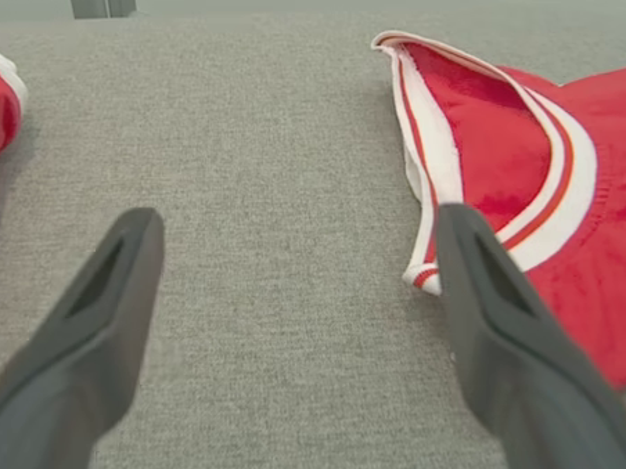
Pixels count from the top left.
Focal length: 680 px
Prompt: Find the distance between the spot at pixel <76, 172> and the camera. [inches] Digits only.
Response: 12

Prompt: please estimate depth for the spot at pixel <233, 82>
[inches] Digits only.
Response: 14

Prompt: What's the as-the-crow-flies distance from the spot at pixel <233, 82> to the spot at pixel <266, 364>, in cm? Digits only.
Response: 19

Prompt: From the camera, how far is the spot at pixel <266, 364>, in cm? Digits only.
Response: 23

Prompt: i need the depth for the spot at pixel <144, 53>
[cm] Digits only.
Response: 40

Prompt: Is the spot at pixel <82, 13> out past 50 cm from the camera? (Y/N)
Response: Y

